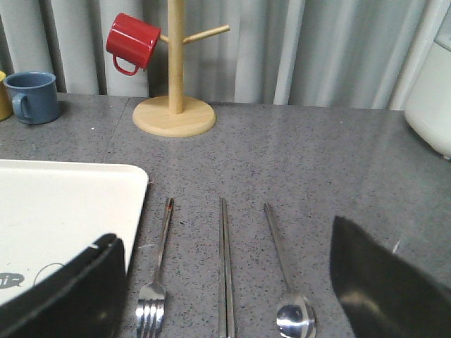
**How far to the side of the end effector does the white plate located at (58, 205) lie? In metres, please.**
0.202 left

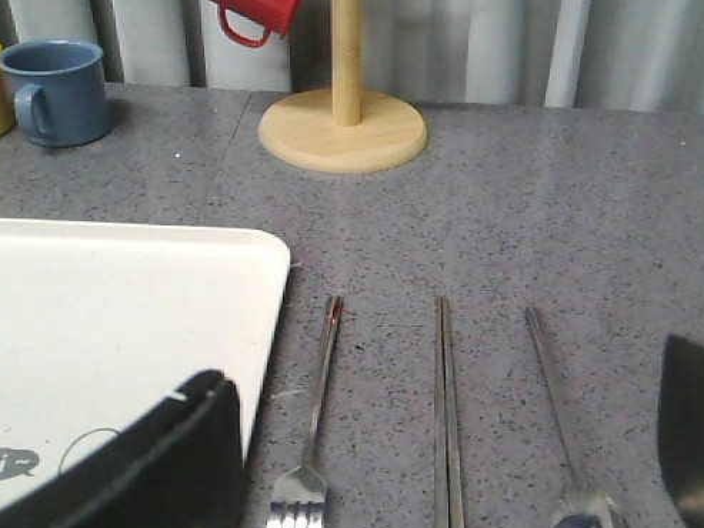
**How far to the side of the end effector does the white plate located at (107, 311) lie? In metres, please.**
0.203 left

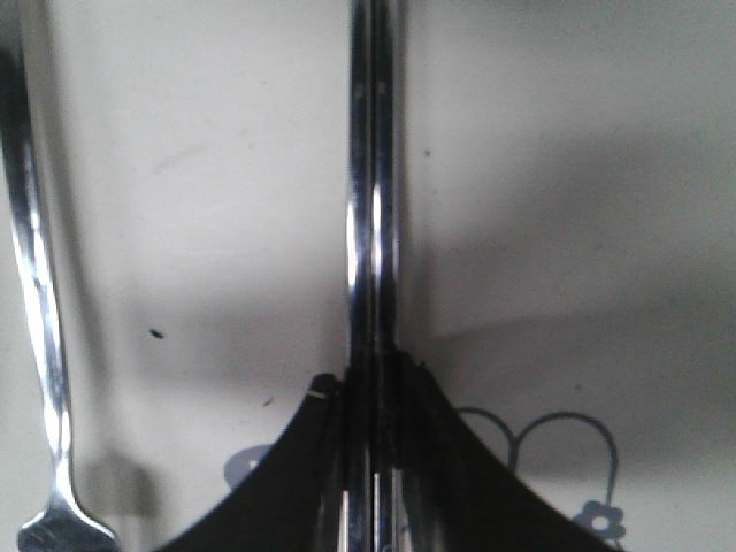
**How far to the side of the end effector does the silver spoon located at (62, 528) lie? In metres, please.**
0.068 left

